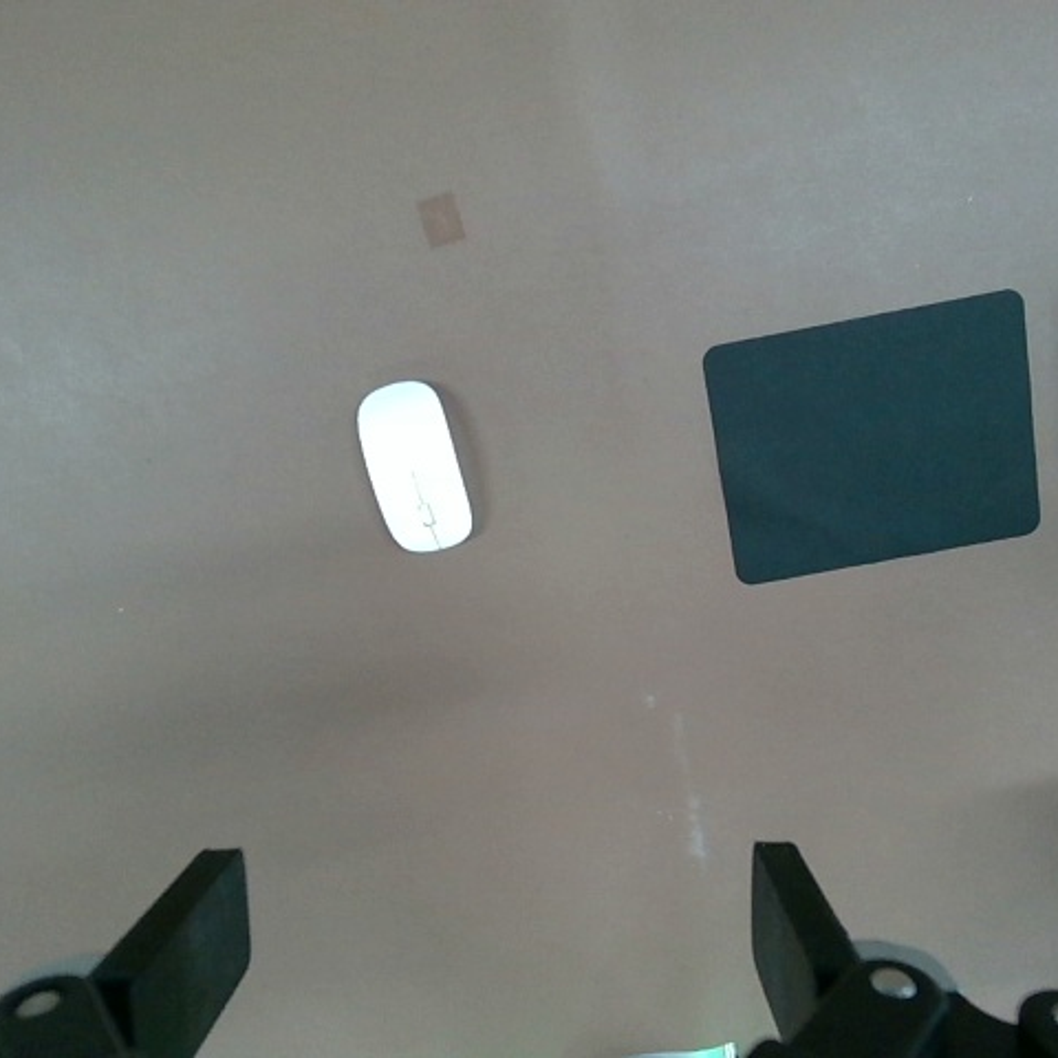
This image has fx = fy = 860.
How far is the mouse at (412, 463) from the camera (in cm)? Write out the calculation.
Physical size ≈ 11.1 cm
Endpoints: (391, 385), (435, 549)
Size in pixels = √((435 − 391)² + (549 − 385)²) = 170 px
Depth = focal length × physical size / size in pixels = 860 × 11.1 / 170 = 56.2 cm
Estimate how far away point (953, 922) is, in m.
0.636
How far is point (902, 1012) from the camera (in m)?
0.098
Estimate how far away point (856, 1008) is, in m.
0.100
